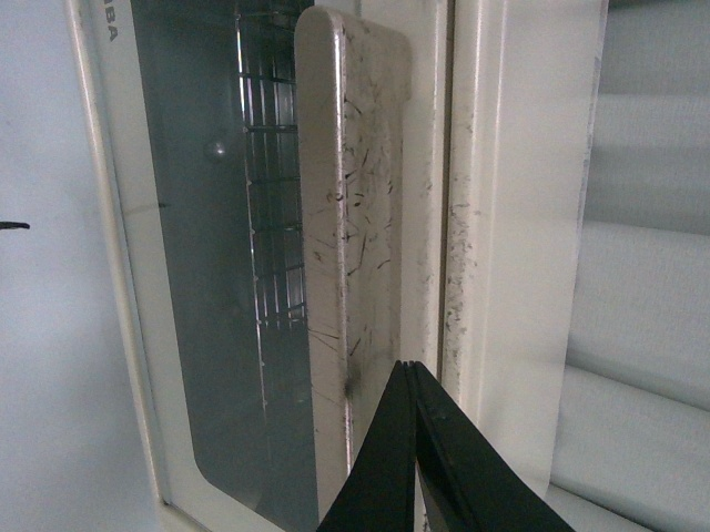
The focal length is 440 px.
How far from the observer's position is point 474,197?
0.106 m

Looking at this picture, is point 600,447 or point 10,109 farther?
point 600,447

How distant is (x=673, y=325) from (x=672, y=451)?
84mm

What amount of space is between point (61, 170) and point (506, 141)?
21.1 cm

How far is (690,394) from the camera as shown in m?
0.266

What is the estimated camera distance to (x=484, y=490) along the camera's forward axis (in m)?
0.063

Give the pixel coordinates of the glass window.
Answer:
(200,278)

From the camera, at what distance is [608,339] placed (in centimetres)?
28.0

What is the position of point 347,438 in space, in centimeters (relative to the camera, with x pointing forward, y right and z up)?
(10.2, -0.2, -3.9)

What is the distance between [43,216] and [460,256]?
0.208 metres

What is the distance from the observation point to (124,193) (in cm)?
19.7

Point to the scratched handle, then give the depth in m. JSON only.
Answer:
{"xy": [355, 198], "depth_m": 0.091}

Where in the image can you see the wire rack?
(273, 198)

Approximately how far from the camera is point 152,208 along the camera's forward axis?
0.193m

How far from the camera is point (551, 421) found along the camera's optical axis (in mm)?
294

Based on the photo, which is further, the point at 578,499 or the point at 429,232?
the point at 578,499

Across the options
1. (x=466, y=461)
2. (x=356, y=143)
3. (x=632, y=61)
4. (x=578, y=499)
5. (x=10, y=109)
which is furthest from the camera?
(x=578, y=499)

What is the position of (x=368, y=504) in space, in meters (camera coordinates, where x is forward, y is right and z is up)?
(0.061, 0.002, -0.033)

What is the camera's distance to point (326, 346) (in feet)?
0.322

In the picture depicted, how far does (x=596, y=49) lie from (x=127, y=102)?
0.231 metres
